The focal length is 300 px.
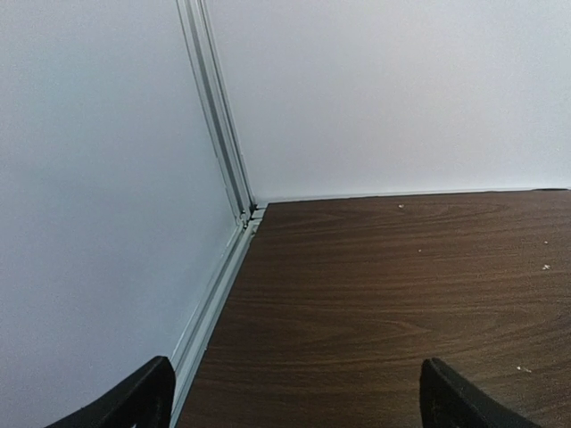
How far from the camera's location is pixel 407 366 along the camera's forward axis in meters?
0.211

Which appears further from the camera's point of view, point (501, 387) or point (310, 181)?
point (310, 181)

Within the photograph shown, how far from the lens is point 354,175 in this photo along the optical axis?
18.18 inches

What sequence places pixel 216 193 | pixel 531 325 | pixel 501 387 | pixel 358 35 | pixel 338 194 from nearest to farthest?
pixel 501 387 → pixel 531 325 → pixel 358 35 → pixel 216 193 → pixel 338 194

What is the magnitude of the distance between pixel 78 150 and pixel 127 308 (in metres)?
0.143

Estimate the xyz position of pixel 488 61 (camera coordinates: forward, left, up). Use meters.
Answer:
(0.324, -0.279, 0.230)

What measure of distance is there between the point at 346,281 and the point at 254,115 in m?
0.284

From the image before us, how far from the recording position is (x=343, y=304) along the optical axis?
280mm

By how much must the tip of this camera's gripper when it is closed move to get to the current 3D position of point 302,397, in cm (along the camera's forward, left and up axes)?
(11.2, -0.6, -8.2)

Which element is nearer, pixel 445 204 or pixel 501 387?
pixel 501 387

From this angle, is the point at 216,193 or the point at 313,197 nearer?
the point at 216,193

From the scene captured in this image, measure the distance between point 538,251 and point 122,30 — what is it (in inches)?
20.56

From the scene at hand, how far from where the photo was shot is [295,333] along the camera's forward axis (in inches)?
10.24

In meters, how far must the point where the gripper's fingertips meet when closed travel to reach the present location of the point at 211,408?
0.163

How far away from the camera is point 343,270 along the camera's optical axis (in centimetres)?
32.1

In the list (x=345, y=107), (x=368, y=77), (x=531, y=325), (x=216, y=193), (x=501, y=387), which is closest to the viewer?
(x=501, y=387)

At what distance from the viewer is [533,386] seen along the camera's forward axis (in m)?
0.159

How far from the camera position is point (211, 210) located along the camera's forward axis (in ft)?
1.389

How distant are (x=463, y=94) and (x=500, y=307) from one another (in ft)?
0.976

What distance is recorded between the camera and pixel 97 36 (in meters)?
0.198

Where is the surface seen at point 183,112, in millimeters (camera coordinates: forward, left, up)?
(355, 143, 142)

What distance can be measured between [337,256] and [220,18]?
373 mm

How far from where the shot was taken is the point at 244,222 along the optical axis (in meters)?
0.471

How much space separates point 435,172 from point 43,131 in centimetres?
48.7

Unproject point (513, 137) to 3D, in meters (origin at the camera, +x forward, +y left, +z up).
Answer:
(0.370, -0.344, 0.132)

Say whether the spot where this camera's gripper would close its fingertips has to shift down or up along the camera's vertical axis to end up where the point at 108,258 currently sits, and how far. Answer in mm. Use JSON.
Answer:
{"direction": "up", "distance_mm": 22}

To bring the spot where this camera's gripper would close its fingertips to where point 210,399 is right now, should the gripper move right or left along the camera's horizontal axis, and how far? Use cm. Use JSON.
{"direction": "left", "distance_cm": 6.9}
